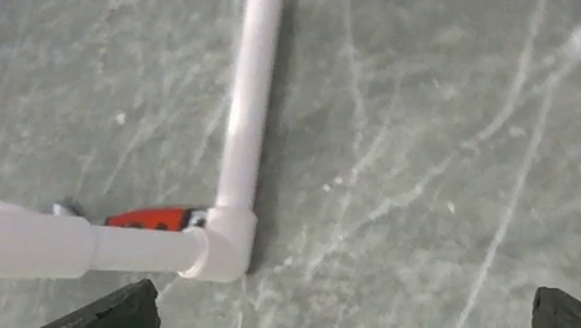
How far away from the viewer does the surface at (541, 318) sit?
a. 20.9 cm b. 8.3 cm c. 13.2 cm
c
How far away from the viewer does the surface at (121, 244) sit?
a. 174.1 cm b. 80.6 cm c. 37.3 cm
c
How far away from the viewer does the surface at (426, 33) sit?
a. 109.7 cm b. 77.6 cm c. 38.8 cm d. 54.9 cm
c
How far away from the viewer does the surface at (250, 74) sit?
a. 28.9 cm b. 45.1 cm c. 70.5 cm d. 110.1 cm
b
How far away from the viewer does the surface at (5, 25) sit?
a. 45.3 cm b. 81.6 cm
b
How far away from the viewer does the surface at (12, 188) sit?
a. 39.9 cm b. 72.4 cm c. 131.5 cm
b
